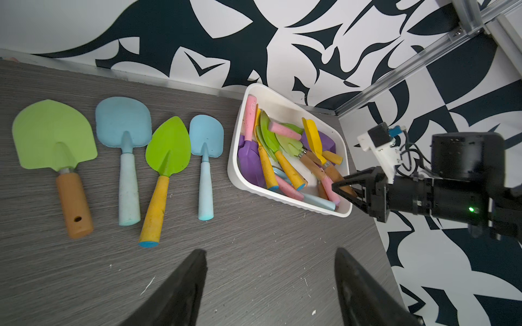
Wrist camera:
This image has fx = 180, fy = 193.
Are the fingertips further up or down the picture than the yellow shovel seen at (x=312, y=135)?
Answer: In the picture, the fingertips appear further down.
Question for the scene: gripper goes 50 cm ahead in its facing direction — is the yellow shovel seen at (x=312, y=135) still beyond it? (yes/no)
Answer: No
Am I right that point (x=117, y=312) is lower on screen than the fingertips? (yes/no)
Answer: Yes.
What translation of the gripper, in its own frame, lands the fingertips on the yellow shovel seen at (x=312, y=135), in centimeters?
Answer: Move 11.6 cm right, 7.2 cm down and 36.6 cm forward.
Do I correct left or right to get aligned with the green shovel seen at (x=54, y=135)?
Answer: For the green shovel seen at (x=54, y=135), it's left.
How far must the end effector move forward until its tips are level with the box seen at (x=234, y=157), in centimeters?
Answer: Close to 23.7 cm.
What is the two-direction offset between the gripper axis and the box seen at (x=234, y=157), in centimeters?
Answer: In the gripper's own frame, pointing the fingers straight at the box seen at (x=234, y=157) calls for a shift of 5.8 cm left and 6.5 cm down.
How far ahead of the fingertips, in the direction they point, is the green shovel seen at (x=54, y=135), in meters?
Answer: About 0.182 m, forward only.
